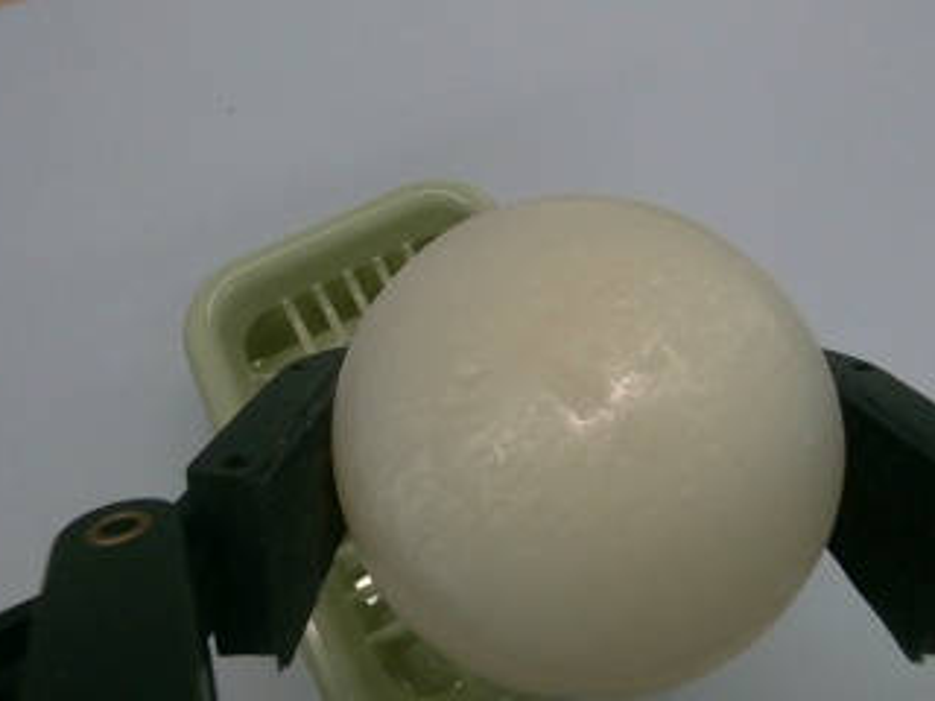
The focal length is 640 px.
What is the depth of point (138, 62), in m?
0.232
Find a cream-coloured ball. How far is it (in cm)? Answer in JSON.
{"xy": [588, 448], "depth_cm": 6.7}
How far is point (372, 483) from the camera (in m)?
0.072
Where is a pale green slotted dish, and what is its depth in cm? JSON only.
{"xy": [279, 305], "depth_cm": 16.6}
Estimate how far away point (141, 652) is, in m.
0.050
